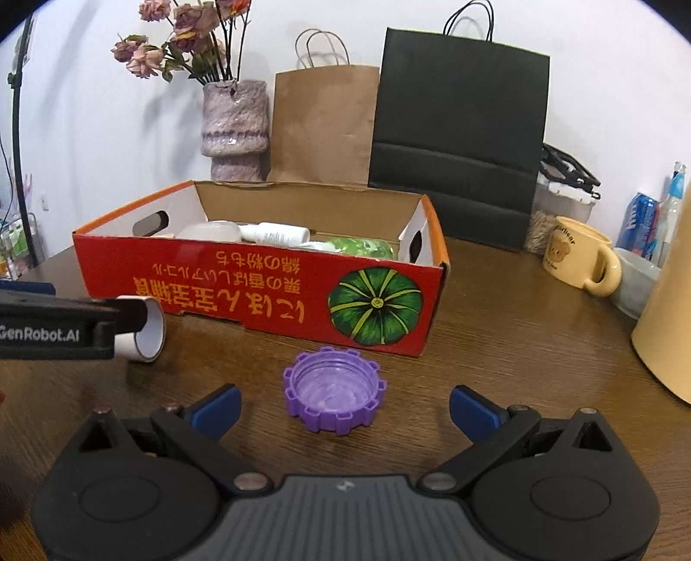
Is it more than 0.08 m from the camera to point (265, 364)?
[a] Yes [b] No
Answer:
[a]
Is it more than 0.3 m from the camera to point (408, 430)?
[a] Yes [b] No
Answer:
[b]
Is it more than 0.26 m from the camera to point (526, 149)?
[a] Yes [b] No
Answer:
[a]
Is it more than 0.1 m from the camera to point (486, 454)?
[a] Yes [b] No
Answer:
[b]
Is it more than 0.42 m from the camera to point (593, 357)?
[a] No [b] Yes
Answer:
[a]
